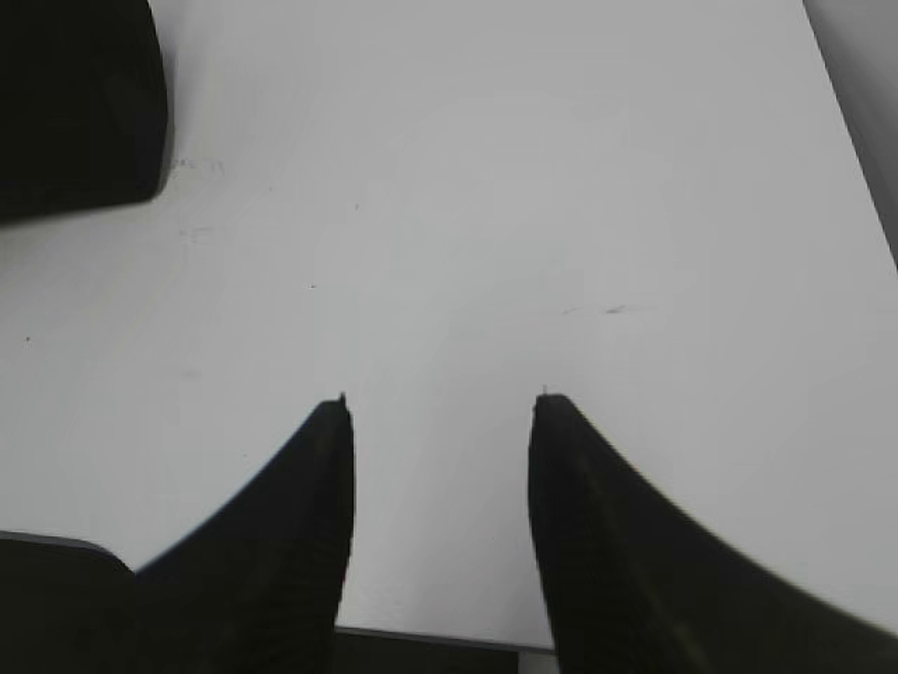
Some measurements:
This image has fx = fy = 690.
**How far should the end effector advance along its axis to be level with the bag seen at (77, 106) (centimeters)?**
28.3cm

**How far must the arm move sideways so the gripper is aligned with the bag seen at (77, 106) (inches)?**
7.4in left

